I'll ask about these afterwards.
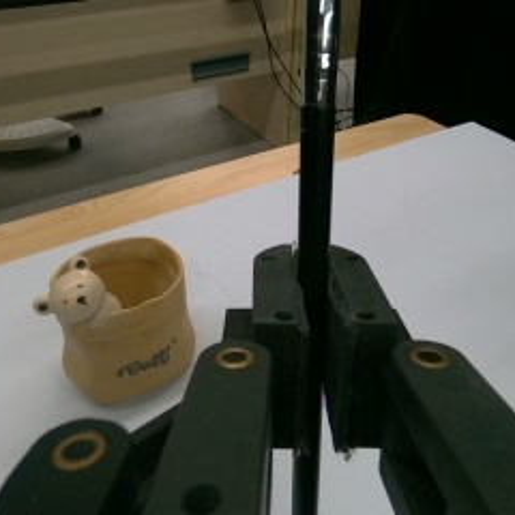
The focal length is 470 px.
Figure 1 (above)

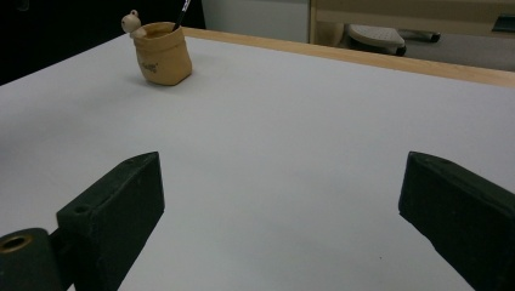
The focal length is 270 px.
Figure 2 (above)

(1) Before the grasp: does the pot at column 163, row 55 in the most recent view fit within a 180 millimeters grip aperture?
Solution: yes
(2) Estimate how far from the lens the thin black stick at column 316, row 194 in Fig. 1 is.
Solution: about 90 millimeters
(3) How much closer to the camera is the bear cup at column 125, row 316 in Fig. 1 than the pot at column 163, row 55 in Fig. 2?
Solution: 136 millimeters
